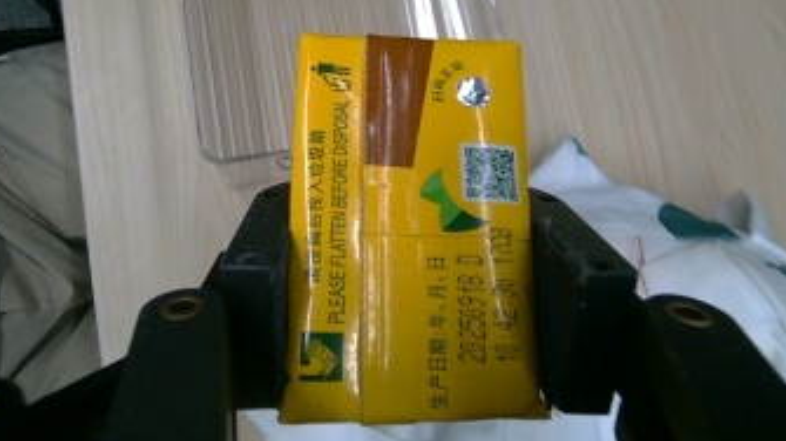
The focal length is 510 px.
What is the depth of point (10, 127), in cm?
37.0
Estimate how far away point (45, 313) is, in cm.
36.3
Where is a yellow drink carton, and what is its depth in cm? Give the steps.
Position in the image: (409, 228)
Edge pixels: (289, 228), (529, 228)
Apparent size = 529 − 289 = 240 px
True size ≈ 3.9 cm
Distance from the camera = focal length × true size / apparent size = 510 × 3.9 / 240 = 8.3 cm
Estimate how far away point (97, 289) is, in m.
0.281
